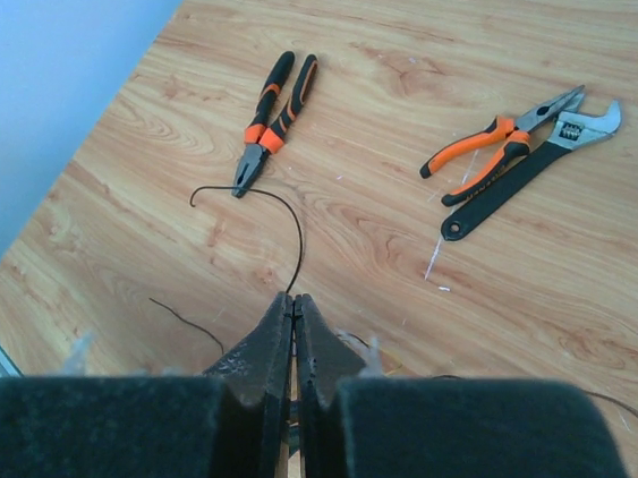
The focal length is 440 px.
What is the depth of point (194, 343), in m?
0.484
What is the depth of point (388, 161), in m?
0.470
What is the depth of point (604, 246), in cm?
36.6
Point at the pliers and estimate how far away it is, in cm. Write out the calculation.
Position in the image: (512, 129)
Endpoints: (494, 119), (520, 156)
Size in the image = sqrt((520 - 494)^2 + (156 - 119)^2) = 45 px
True size ≈ 4.3 cm
Depth = focal length * true size / size in the image = 440 * 4.3 / 45 = 42.0 cm
